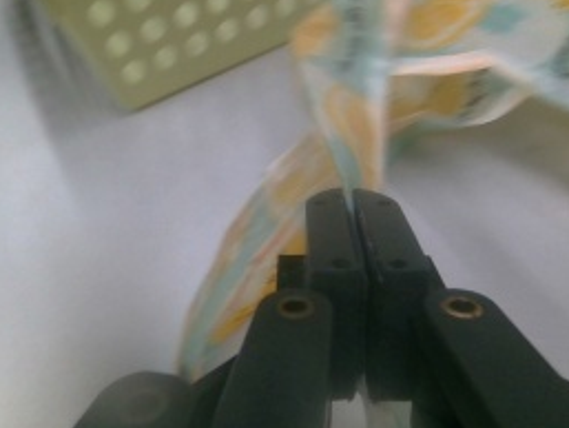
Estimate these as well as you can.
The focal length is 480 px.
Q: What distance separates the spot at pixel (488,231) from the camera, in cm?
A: approximately 16.5 cm
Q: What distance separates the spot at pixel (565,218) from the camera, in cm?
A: approximately 16.2 cm
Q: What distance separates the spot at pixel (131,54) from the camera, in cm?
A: approximately 20.2 cm
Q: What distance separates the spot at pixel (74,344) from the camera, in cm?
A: approximately 17.4 cm
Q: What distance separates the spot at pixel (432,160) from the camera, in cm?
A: approximately 18.5 cm
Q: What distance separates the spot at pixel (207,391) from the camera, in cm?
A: approximately 6.0 cm
